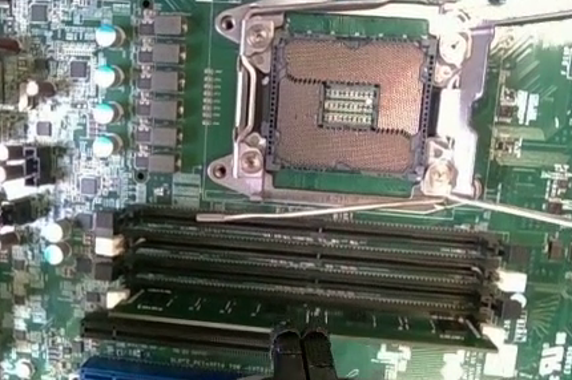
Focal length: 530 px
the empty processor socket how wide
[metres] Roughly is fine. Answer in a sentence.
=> The span of the empty processor socket from edge to edge is 0.06 meters.
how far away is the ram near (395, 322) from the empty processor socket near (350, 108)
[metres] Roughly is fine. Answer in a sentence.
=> In the real scene, the empty processor socket and the ram are separated by 0.08 meters, point to point.
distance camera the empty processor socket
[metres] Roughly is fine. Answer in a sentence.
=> The empty processor socket appears at a camera distance of 0.19 meters.
